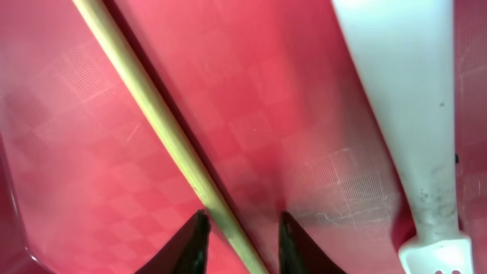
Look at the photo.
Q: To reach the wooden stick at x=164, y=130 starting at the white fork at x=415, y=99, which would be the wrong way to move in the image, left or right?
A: right
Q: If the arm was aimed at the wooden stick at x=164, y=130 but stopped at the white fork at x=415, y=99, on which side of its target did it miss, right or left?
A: right
